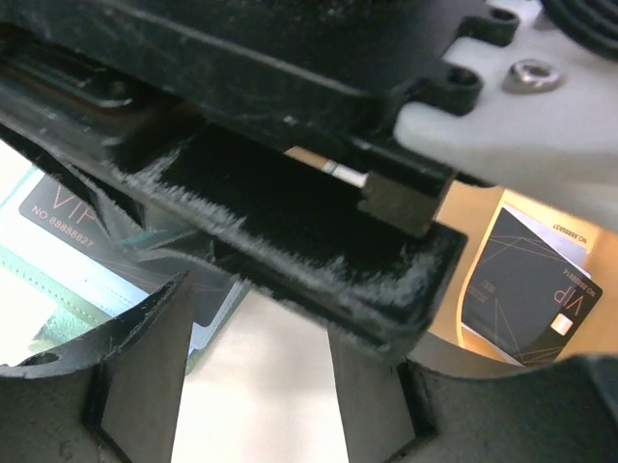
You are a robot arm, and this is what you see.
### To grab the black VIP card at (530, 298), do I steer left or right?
Right.

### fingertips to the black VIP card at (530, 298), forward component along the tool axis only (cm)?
About 2.2 cm.

